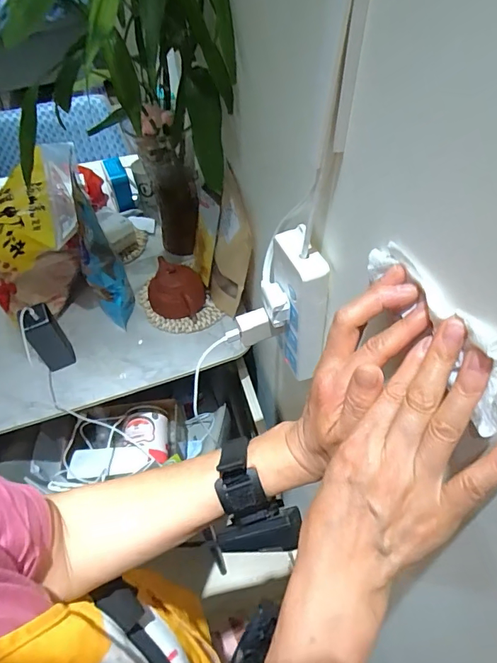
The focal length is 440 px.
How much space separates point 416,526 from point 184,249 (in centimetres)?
88.8

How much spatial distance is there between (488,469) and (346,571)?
0.326 feet

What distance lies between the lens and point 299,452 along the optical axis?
1.100ft

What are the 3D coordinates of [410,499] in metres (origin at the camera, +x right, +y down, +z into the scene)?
(0.094, 0.098, 0.254)

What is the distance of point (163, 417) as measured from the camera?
0.922 m

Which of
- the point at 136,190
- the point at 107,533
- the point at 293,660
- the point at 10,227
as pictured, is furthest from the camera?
the point at 136,190

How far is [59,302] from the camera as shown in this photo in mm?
861

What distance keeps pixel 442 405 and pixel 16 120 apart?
134.1cm

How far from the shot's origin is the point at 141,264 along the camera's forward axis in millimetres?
976

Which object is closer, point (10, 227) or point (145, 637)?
point (145, 637)

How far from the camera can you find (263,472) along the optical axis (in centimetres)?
34.3

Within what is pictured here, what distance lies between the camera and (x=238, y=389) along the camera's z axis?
3.116 feet

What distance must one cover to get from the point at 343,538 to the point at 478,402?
112 millimetres

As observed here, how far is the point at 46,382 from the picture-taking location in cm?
81.5

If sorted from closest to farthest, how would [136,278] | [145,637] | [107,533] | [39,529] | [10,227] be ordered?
[39,529]
[107,533]
[145,637]
[10,227]
[136,278]

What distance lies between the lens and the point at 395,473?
0.836ft

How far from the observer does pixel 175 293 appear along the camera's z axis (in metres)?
0.829

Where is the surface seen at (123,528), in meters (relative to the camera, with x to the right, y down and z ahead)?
(-0.100, 0.158, 0.349)

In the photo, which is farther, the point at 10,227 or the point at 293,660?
the point at 10,227

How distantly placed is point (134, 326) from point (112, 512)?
55.2 cm

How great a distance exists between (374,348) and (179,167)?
2.068 ft

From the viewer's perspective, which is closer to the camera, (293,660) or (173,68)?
(293,660)

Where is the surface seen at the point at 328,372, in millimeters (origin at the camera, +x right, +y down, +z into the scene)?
(56, 29, 308)
